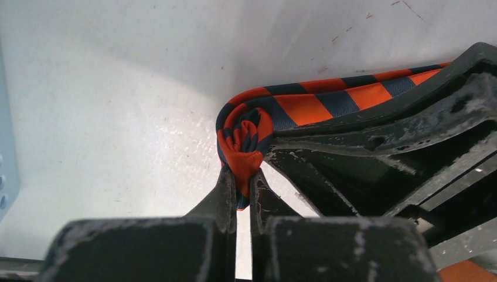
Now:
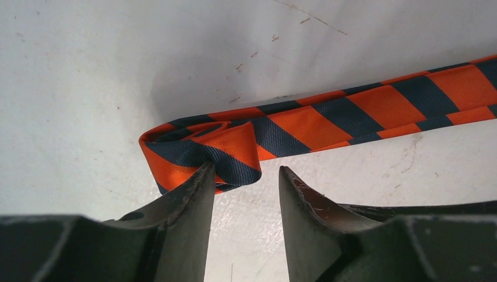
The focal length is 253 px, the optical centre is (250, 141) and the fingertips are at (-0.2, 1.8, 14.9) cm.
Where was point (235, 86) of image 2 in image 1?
[327, 56]
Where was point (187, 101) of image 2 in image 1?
[285, 67]
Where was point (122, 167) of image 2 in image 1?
[206, 129]
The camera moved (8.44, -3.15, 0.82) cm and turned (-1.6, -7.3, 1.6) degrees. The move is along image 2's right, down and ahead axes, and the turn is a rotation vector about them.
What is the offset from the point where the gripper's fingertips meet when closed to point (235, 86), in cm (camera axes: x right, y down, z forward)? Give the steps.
Match in image 1: (327, 56)
Lens distortion: small
Without the rotation = (327, 56) rotated by (1.6, 7.3, -1.6) degrees = (362, 41)
Parallax in x = 362 - 235 = 127 px
Pixels from centre = 362 - 250 = 112 px
Depth = (focal length · move right - pixels from centre · move ahead) / parallax = (253 · 8.44 - 112 · 0.82) / 127 = (2135.32 - 91.84) / 127 = 2043.48 / 127 = 16.1 cm
Right of the camera = (x - centre x) · depth / focal length = (235 - 250) · 16.1 / 253 = -1.0 cm
Down from the camera = (y - centre y) · depth / focal length = (86 - 141) · 16.1 / 253 = -3.5 cm
From the fingertips = (right, down, depth) - fingertips = (-1.0, -3.5, 16.1) - (-0.2, 1.8, 14.9) = (-0.8, -5.3, 1.2) cm
Is that point where the fingertips would close? no
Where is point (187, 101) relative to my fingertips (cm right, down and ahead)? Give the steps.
Match in image 1: (285, 67)
Lens distortion: small
Without the rotation = (285, 67) rotated by (1.6, 7.3, -1.6) degrees = (317, 56)
Parallax in x = 317 - 187 = 130 px
Pixels from centre = 317 - 250 = 67 px
Depth = (focal length · move right - pixels from centre · move ahead) / parallax = (253 · 8.44 - 67 · 0.82) / 130 = (2135.32 - 54.94) / 130 = 2080.38 / 130 = 16.0 cm
Right of the camera = (x - centre x) · depth / focal length = (187 - 250) · 16.0 / 253 = -4.0 cm
Down from the camera = (y - centre y) · depth / focal length = (101 - 141) · 16.0 / 253 = -2.5 cm
From the fingertips = (right, down, depth) - fingertips = (-4.0, -2.5, 16.0) - (-0.2, 1.8, 14.9) = (-3.8, -4.3, 1.1) cm
Is that point where the fingertips would close? no
